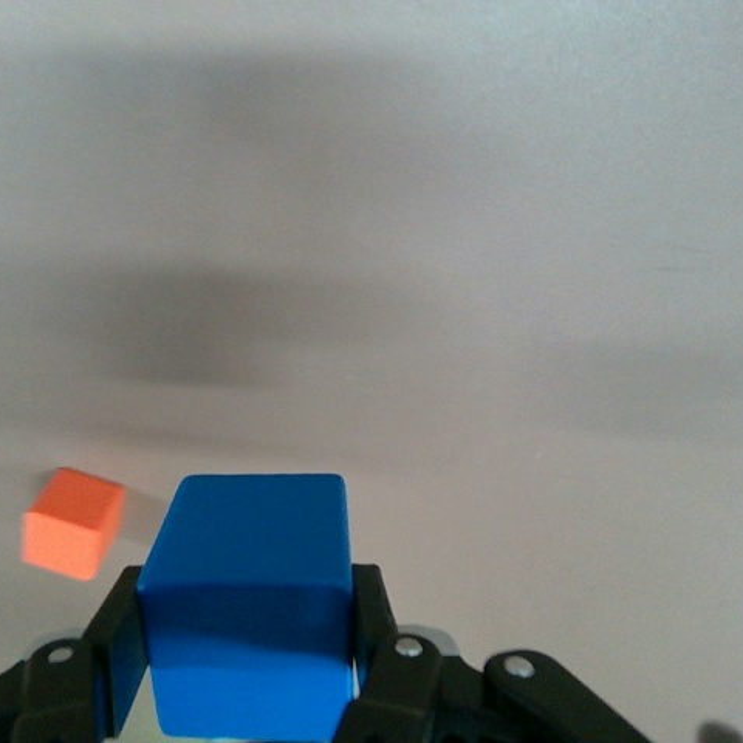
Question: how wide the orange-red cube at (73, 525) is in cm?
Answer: Approximately 6.1 cm.

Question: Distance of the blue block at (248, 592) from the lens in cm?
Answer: 13.2 cm.

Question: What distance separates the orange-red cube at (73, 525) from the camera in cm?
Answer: The orange-red cube at (73, 525) sits about 39.5 cm away.

